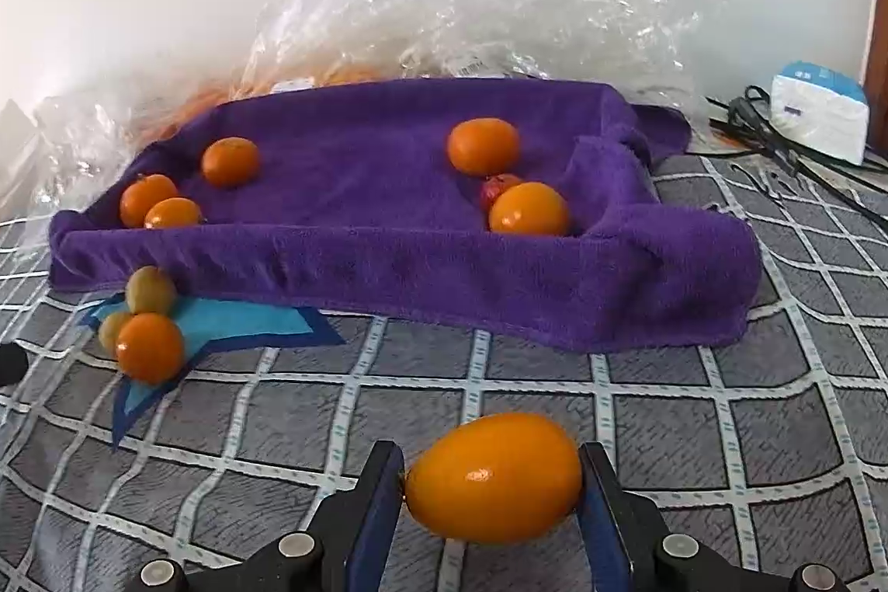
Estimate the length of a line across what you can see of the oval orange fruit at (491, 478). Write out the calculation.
Physical span ≈ 2.9 cm
Edges: (481, 417), (502, 544)
Apparent span = √((502 − 481)² + (544 − 417)²) = 129 px
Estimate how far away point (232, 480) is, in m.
0.139
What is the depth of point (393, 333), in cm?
18.5
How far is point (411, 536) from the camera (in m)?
0.125
